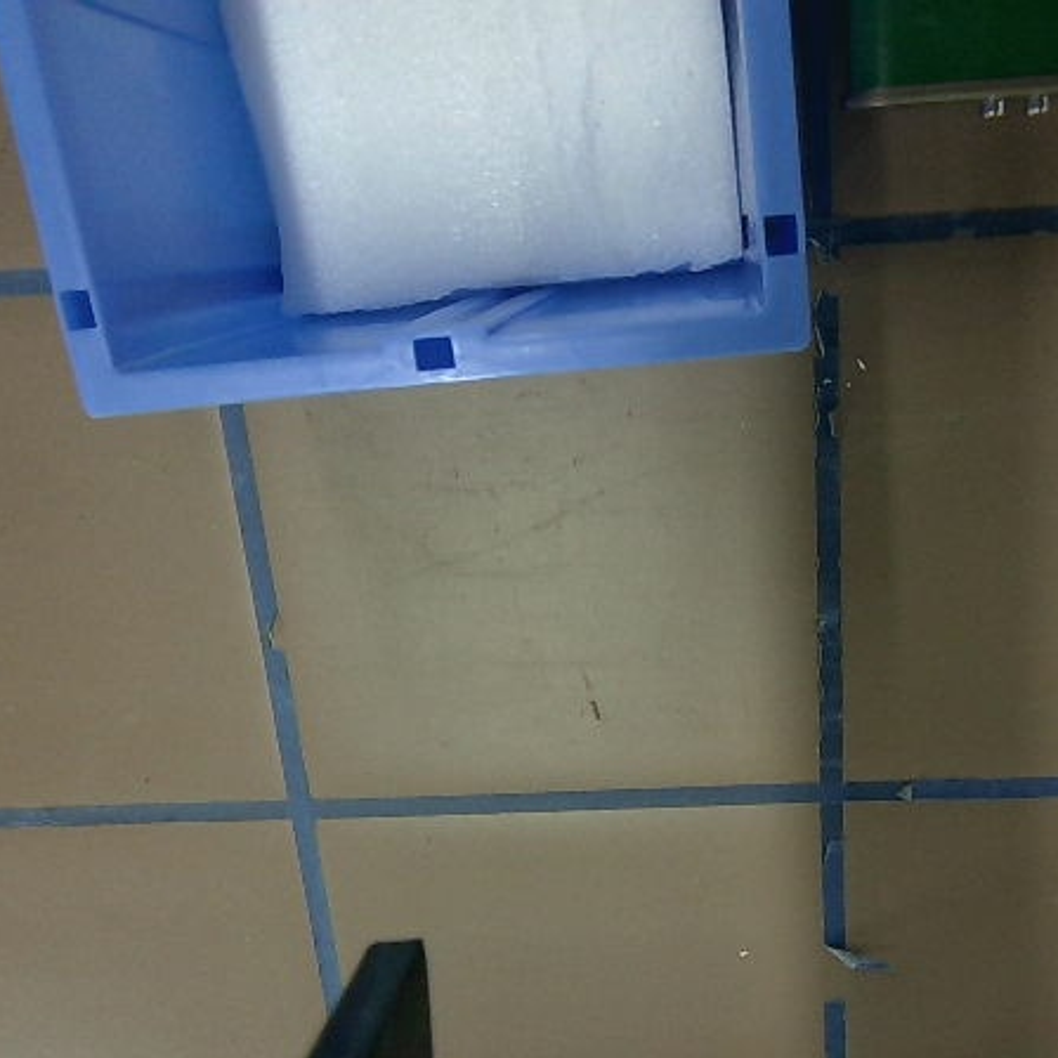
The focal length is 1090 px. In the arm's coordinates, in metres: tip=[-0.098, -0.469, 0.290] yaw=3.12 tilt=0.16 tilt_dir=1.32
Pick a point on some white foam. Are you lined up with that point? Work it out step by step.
White foam: pixel (454, 142)
Going straight down, the gripper lands at: (727, 518)
Offset right in the picture: about -0.092 m
Offset up in the picture: about 0.142 m
Picture right, in the arm's axes = (cos(yaw), sin(yaw)) = (cos(3.12), sin(3.12)) = (-1.000, 0.022)
Picture up, in the arm's axes = (-sin(yaw), cos(yaw)) = (-0.022, -1.000)
Move = offset right * picture right + offset up * picture up = -0.092 * (-1.000, 0.022) + 0.142 * (-0.022, -1.000) = (0.089, -0.144) m
Goal = tip + move = (-0.098, -0.469) + (0.089, -0.144) = (-0.009, -0.613) m
Length of the move = sqrt(0.089^2 + (-0.144)^2) = 0.169 m
Lined up (within 0.02 m)? 0.169 >= 0.02, so no
